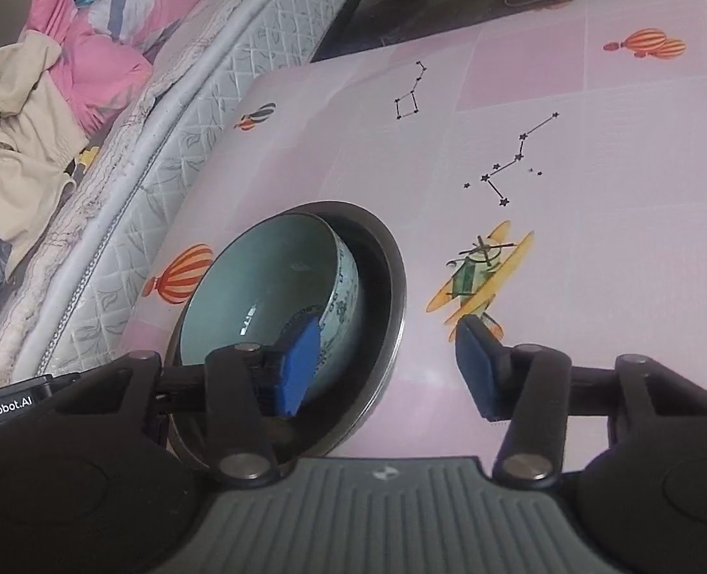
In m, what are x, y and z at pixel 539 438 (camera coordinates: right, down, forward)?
(0.027, 0.023, 0.065)

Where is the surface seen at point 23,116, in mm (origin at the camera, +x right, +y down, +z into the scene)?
(-685, -315, 773)

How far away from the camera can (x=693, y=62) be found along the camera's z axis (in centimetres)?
22.8

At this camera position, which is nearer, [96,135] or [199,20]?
[96,135]

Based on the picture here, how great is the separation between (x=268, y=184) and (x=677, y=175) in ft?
1.096

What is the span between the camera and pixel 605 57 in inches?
10.79

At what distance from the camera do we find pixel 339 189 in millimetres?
365

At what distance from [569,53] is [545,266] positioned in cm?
18.1

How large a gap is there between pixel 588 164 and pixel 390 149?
6.19 inches

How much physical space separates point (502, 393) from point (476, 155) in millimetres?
241

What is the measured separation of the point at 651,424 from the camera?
61 mm

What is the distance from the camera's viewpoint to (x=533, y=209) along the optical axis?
254 mm

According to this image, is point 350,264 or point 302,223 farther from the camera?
point 302,223

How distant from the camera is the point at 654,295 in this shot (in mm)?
191

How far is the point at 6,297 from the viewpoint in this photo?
0.651m

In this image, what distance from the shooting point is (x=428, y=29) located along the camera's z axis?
134.3cm

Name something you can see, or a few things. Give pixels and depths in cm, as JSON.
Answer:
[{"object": "teal bowl", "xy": [270, 288], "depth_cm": 29.0}]

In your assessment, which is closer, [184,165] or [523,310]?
[523,310]
